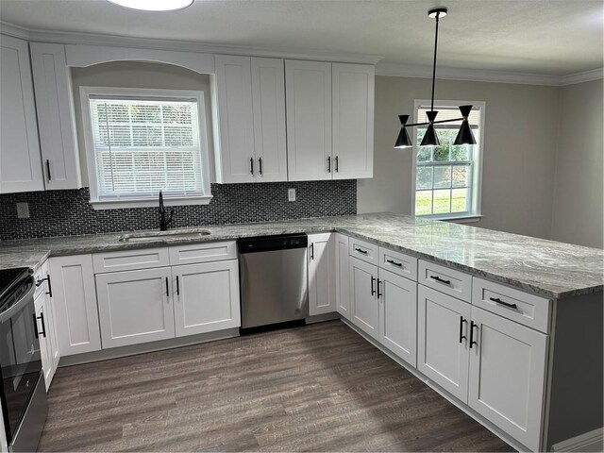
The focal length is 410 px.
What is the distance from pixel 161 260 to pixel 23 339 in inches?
45.3

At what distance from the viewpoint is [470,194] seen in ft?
16.1

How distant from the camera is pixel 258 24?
285 cm

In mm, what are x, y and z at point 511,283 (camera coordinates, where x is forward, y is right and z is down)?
(1836, 949, 258)

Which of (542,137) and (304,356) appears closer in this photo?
(304,356)

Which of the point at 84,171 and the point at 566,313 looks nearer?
the point at 566,313

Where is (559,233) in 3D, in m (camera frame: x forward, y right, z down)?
(5.28, 3.34, 0.09)

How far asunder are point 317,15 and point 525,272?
2033mm

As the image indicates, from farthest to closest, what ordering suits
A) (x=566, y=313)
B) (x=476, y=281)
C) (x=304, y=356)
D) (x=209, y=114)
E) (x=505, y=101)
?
(x=505, y=101)
(x=209, y=114)
(x=304, y=356)
(x=476, y=281)
(x=566, y=313)

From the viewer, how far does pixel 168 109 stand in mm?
3547

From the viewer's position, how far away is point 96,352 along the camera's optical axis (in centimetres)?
306

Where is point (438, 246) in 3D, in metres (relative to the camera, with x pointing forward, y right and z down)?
(2.57, 0.86, 0.13)

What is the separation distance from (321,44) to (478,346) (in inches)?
103

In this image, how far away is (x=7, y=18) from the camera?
2.62 m

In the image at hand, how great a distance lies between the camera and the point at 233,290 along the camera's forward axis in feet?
11.0

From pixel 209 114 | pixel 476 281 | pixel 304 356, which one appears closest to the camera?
pixel 476 281

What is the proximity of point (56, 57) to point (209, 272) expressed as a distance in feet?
6.39

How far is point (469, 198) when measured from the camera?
16.1 feet

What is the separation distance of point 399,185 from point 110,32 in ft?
10.0

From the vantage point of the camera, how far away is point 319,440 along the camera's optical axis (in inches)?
84.0

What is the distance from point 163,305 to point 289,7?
90.2 inches

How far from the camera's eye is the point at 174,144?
3.61m
